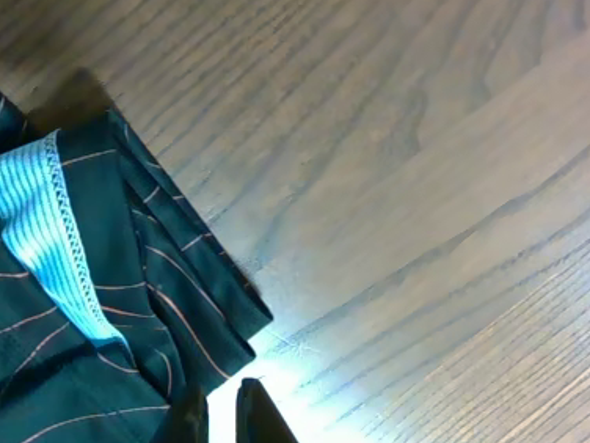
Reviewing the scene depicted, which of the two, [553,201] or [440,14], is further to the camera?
[553,201]

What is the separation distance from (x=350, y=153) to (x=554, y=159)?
10.2cm

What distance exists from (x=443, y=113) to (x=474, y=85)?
0.02 meters

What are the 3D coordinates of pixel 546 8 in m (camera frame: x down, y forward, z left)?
(-0.083, 0.218, -0.097)

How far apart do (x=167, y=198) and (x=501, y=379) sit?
0.639 ft

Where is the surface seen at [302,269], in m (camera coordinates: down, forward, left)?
(0.019, 0.203, -0.002)

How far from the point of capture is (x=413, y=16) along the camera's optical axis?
7.62 inches

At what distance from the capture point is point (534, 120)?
0.23m

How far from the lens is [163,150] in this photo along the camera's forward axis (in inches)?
6.59

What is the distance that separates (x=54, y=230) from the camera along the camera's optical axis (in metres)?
0.15

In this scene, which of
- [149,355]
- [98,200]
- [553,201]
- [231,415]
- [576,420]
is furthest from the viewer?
[576,420]

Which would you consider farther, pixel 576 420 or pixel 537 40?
pixel 576 420

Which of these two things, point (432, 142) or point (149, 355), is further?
point (432, 142)

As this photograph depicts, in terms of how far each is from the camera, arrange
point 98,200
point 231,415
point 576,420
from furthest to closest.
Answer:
point 576,420 > point 231,415 > point 98,200

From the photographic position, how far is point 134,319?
16.8 cm

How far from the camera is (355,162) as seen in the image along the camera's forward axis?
20.0 cm

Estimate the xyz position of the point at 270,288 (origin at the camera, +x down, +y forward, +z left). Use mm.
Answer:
(26, 199, 10)

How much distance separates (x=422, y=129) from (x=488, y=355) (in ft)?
0.40

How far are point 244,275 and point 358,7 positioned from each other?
10.4 cm

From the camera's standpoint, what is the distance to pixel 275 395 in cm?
21.4

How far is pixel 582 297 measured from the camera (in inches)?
10.84

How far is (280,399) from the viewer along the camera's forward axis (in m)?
0.21

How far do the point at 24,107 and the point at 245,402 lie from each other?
0.384 ft
